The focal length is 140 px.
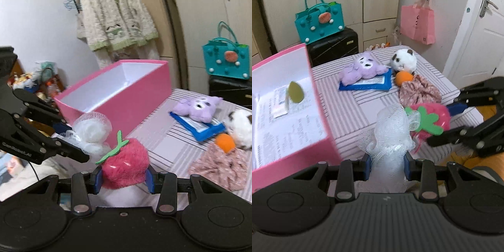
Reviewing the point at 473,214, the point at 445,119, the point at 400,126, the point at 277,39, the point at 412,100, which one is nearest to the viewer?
the point at 473,214

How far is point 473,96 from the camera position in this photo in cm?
16.6

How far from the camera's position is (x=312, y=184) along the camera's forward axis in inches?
2.60

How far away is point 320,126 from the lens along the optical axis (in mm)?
284

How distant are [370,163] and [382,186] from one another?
0.03 meters

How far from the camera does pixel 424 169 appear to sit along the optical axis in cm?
9.2

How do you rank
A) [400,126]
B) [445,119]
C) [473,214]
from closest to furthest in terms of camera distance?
[473,214], [400,126], [445,119]

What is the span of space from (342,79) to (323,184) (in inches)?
11.19

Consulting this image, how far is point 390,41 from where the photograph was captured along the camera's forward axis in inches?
46.28

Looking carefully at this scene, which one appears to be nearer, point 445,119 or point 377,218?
point 377,218

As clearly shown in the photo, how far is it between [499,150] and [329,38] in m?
0.96

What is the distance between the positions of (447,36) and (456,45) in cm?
8.6

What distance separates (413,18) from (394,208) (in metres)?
1.12

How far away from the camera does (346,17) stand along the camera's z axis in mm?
833

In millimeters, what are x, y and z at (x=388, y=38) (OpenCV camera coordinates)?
(88, -822, 1173)

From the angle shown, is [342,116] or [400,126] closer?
[400,126]

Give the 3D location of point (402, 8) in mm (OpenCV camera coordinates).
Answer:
(171, -879, 810)

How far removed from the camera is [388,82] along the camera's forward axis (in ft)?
1.09

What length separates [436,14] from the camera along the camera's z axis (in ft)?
2.22

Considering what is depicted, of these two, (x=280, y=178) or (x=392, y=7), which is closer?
(x=280, y=178)

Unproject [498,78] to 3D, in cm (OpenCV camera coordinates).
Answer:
(18.1, -7.0, 15.2)

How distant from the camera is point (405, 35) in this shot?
1.03 m

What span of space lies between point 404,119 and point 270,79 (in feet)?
1.21
